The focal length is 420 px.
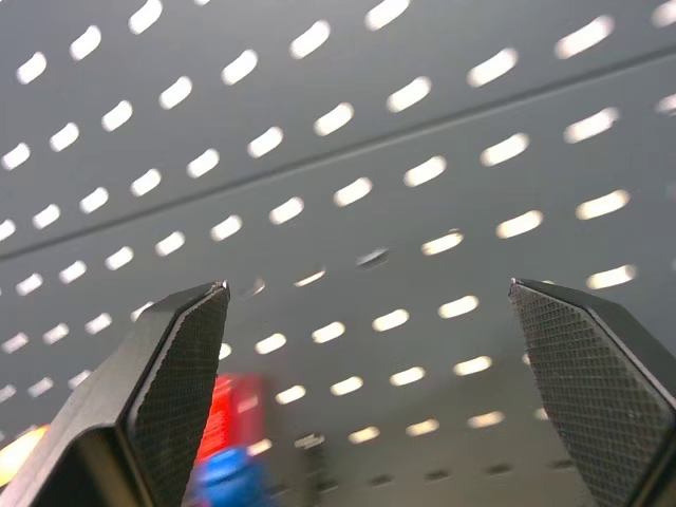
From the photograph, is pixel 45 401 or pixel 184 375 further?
pixel 45 401

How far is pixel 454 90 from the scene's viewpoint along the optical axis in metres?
0.123

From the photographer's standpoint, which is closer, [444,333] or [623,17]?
[623,17]

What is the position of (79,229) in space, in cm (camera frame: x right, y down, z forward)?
(-10.1, -1.0, 16.2)

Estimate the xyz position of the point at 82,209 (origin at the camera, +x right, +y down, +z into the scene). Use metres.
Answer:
(-0.098, -0.017, 0.159)

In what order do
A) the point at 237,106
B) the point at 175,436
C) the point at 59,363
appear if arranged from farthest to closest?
the point at 59,363 → the point at 237,106 → the point at 175,436

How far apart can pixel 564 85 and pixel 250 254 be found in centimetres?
11.2

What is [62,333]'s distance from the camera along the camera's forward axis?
178 millimetres

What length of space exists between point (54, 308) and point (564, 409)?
190mm

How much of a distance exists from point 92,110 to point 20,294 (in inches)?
3.52

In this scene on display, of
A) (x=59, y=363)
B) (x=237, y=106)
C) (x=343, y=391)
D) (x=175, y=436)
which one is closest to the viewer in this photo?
(x=175, y=436)

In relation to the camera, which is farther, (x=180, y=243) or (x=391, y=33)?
(x=180, y=243)

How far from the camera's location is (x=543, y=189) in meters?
0.125

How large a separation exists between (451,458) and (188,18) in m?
0.180

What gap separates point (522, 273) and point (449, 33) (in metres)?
0.076

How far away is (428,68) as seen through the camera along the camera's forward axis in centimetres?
12.3

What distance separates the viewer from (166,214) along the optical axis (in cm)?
15.2

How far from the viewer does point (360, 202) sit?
13.7cm

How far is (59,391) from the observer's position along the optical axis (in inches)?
7.41

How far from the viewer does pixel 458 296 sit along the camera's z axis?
13.9 cm

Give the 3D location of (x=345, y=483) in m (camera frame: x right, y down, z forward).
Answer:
(0.004, 0.095, 0.171)

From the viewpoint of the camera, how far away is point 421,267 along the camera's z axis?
13.9cm
